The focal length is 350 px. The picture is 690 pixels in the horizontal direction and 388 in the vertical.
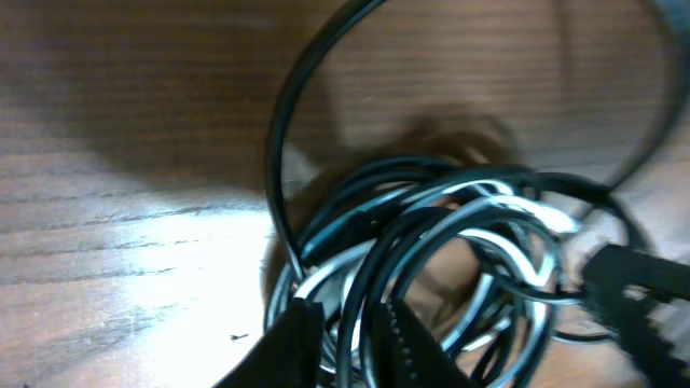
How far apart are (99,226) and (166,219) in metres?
0.019

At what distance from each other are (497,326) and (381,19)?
136mm

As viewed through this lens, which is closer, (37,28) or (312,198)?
(37,28)

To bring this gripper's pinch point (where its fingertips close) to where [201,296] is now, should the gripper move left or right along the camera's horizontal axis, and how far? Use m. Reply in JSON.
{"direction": "left", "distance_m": 0.052}

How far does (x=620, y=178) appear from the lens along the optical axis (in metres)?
0.178

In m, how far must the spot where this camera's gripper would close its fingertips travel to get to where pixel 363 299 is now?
0.011

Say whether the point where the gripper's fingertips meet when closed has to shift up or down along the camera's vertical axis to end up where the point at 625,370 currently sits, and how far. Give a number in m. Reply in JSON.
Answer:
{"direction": "down", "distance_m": 0.098}

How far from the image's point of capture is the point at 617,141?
0.550ft

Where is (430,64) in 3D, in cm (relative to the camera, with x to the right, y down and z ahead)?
(2.9, -4.6, 12.2)

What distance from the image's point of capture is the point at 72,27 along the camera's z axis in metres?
0.088

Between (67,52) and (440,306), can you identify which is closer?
(67,52)

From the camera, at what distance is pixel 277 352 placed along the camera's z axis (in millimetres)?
65

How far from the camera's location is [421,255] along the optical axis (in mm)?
109

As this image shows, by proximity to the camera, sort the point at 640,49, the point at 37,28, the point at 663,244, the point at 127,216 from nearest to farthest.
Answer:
the point at 37,28 → the point at 127,216 → the point at 640,49 → the point at 663,244

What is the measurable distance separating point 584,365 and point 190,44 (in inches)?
11.76

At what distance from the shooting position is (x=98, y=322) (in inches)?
4.65

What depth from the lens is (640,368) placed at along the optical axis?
0.103m

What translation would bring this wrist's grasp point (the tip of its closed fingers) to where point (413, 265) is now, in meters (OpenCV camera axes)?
(0.021, -0.012, 0.013)

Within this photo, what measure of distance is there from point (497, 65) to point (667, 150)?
12.6 cm

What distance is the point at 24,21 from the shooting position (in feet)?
0.277

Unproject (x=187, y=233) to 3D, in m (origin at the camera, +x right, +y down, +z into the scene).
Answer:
(-0.054, 0.013, 0.117)

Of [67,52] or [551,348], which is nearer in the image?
[67,52]

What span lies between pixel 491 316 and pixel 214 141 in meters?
0.136

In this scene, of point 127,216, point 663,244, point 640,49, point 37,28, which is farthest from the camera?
point 663,244

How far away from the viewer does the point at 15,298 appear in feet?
0.350

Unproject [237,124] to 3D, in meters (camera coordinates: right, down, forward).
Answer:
(-0.034, -0.022, 0.109)

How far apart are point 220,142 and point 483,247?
107 millimetres
